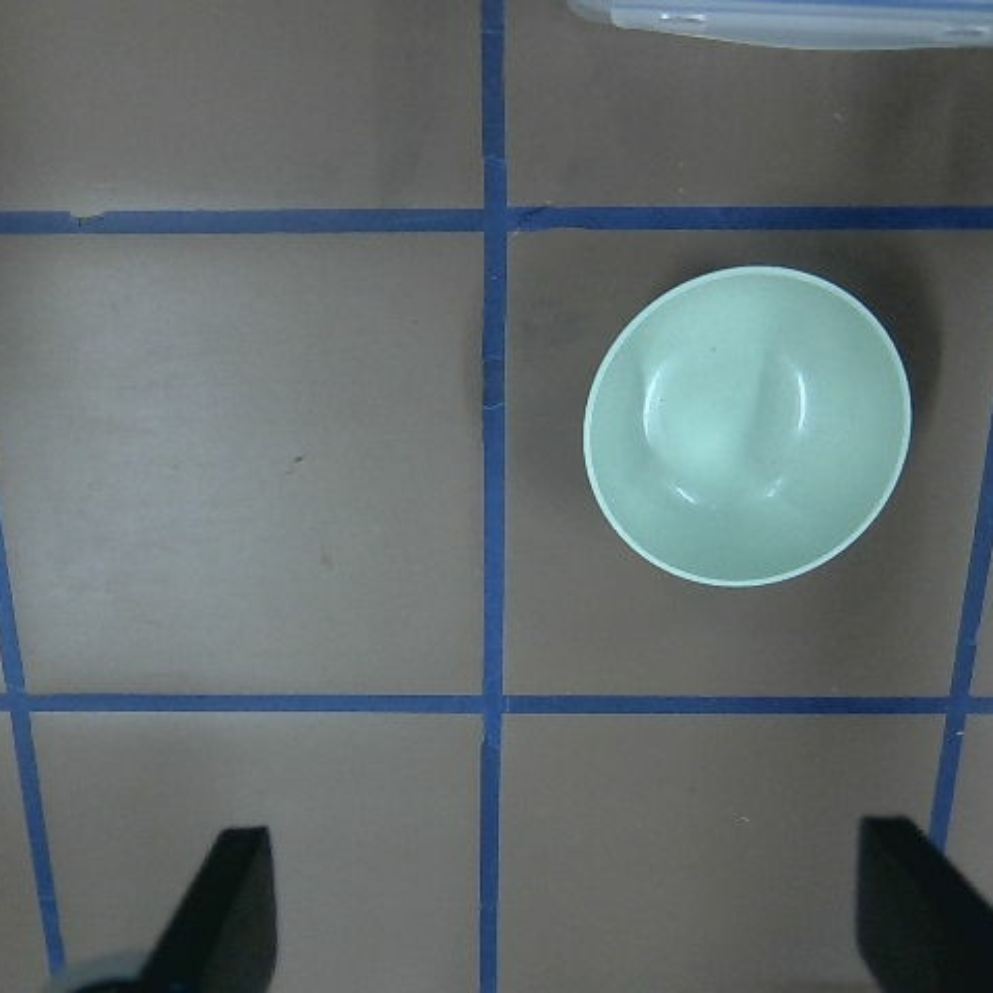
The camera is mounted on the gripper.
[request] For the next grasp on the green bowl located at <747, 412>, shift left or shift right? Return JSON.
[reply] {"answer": "right"}
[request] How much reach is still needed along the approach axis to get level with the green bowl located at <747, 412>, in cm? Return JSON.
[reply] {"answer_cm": 29.4}
